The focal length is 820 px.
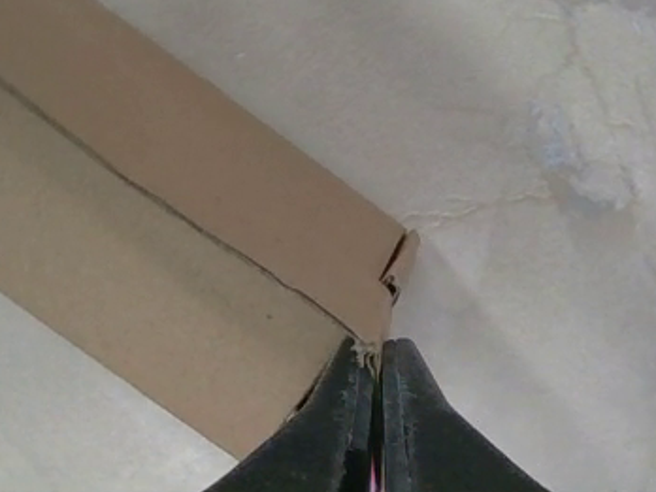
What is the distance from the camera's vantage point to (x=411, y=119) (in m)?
0.26

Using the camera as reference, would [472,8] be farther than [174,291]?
Yes

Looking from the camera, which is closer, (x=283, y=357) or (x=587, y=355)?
(x=283, y=357)

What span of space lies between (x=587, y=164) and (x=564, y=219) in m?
0.02

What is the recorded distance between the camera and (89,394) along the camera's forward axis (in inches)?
11.28

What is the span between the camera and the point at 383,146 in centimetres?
26.6

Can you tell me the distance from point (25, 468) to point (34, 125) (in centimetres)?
16.9

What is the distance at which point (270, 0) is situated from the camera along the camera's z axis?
26.4cm

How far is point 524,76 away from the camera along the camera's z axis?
0.26 meters

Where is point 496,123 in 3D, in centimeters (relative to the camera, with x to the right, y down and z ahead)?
(5.4, -3.9, 26.2)

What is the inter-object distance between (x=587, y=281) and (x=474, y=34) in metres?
0.09

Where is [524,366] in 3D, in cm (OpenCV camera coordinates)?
(6.6, 4.1, 27.0)

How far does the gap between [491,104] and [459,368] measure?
88 mm

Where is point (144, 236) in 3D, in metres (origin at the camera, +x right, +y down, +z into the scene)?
(-0.036, -0.002, 0.165)

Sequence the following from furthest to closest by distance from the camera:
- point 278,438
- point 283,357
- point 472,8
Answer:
point 472,8 → point 283,357 → point 278,438

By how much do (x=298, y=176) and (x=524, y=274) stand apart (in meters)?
0.08

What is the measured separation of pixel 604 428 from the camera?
27.0 cm

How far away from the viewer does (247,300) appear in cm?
16.3

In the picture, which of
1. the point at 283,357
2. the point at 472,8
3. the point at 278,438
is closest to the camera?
the point at 278,438

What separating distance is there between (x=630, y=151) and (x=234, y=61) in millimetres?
131

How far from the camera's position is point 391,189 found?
0.27 metres

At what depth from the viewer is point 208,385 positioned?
6.64 inches

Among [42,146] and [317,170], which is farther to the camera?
[317,170]
